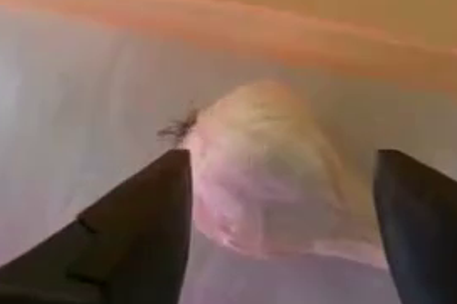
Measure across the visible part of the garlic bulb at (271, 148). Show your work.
Actual size ≈ 4.6 cm
Endpoints: (260, 81), (291, 256)
Size in pixels = √((291 − 260)² + (256 − 81)²) = 178 px
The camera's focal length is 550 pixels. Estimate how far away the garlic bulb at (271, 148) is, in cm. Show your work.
Distance from the camera = focal length × actual size ÷ size in pixels = 550 × 4.6 ÷ 178 = 14.2 cm
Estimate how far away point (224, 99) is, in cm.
14.8
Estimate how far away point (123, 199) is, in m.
0.08
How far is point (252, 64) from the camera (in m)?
0.16
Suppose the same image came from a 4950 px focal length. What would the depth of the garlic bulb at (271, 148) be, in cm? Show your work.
Distance from the camera = focal length × actual size ÷ size in pixels = 4950 × 4.6 ÷ 178 = 127.9 cm
